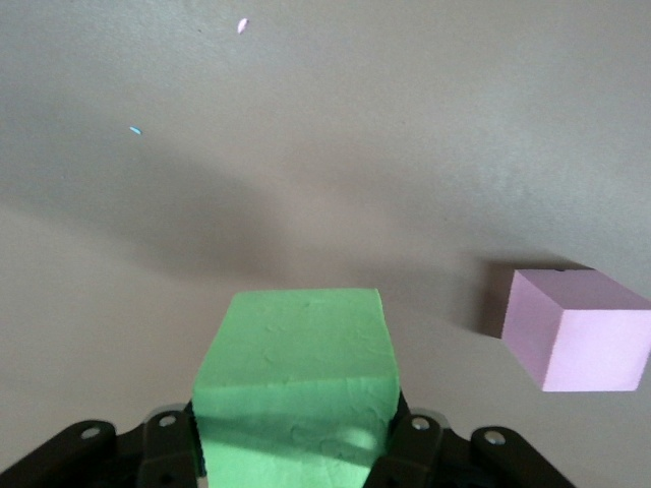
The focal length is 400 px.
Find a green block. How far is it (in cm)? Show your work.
Position in the image: (297, 388)
Edges: (194, 388), (399, 388)
Span in pixels = 399 − 194 = 205 px
Real span ≈ 5.8 cm
Distance from the camera = focal length × real span ÷ span in pixels = 400 × 5.8 ÷ 205 = 11.3 cm
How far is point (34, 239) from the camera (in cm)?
27.0
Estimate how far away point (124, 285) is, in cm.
28.3
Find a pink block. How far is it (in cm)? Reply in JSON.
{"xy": [577, 329], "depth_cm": 23.2}
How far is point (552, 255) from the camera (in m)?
0.279
